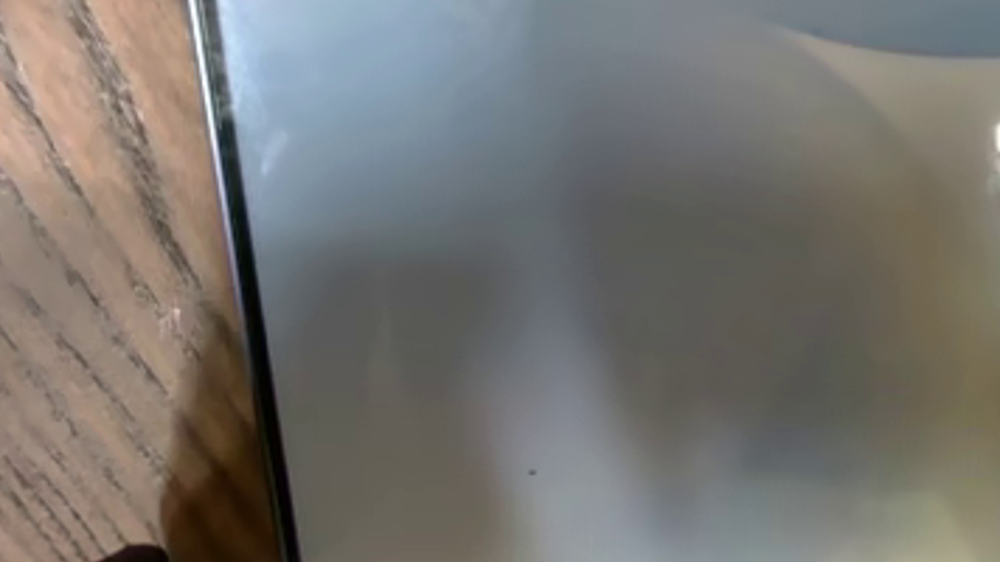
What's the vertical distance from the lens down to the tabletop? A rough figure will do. 7 cm
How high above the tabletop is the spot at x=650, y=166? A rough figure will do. 0 cm
